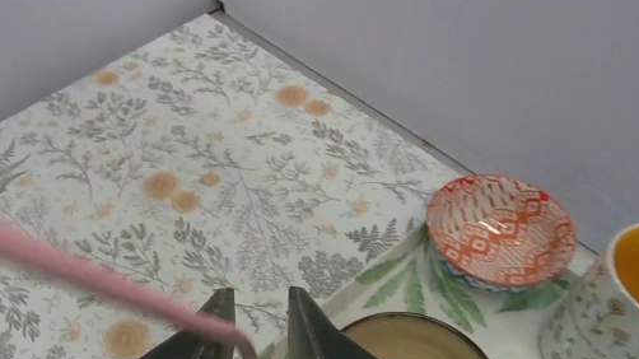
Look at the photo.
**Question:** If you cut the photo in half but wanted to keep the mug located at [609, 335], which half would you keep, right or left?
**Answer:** Right.

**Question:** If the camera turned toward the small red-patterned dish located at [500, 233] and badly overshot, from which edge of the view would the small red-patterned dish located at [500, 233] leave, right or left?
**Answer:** Left.

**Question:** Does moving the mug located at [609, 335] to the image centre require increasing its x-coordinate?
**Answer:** No.

